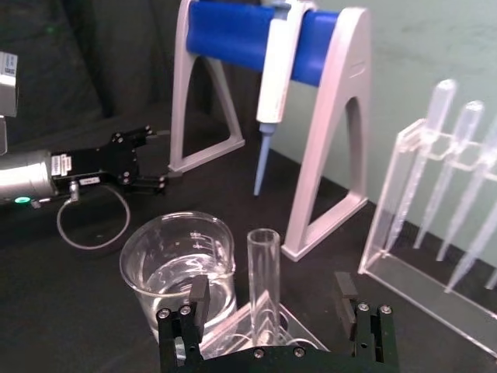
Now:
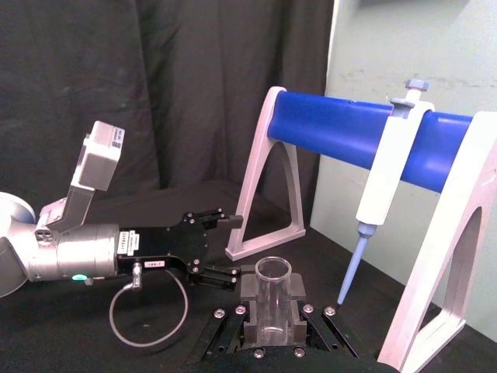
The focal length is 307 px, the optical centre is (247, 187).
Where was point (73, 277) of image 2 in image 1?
[16, 200]
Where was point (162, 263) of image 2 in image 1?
[97, 179]
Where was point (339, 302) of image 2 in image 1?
[256, 193]
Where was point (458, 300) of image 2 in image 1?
[357, 181]
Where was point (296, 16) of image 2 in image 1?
out of view
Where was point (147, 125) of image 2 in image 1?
[74, 51]
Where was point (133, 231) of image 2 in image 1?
[64, 155]
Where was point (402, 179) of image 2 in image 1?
[293, 79]
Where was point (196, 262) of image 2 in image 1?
[126, 174]
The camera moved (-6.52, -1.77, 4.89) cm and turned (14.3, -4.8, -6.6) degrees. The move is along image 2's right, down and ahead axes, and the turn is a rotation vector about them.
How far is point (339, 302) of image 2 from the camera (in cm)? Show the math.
Same point in image 1: (256, 193)
Lens distortion: small
Without the rotation = (256, 193) rotated by (-14.3, 4.8, 6.6) degrees = (277, 274)
Shift in x = 277 - 339 = -62 px
Pixels from centre = 277 - 247 = 30 px
Depth = (focal length * move right - pixels from centre * move ahead) / shift = (307 * (-6.52) - 30 * 4.89) / (-62) = (-2001.64 - 146.7) / (-62) = -2148.34 / (-62) = 34.7 cm
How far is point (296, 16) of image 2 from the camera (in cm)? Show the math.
Same point in image 1: out of view, so can't triangulate
Estimated depth ~ 77.4 cm
